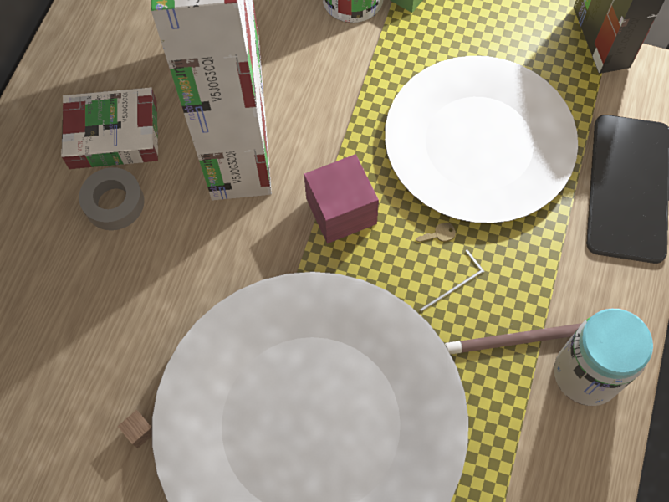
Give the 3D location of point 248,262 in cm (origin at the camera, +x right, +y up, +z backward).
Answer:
(-8.1, -1.1, -82.6)

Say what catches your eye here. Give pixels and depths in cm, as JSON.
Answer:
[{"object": "key", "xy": [440, 233], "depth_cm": 82.8}, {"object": "jar", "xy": [603, 356], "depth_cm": 68.1}]

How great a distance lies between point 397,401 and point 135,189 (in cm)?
32.1

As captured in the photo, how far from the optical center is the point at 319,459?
29.32 inches

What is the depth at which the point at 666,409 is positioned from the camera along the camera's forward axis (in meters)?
1.496

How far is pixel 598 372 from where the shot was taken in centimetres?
68.7

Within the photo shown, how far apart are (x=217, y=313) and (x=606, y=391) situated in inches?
13.43

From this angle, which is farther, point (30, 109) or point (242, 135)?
point (30, 109)

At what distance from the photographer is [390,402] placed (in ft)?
2.505

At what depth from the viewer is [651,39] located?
1.279 metres

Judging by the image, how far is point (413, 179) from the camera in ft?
2.751

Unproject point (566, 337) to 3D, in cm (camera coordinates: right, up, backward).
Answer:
(21.2, -7.9, -79.2)

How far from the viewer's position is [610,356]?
681mm

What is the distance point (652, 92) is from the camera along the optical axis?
2.933 feet

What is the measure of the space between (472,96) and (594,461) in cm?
37.5

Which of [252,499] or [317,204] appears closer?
[252,499]

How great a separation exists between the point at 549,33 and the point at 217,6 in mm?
456
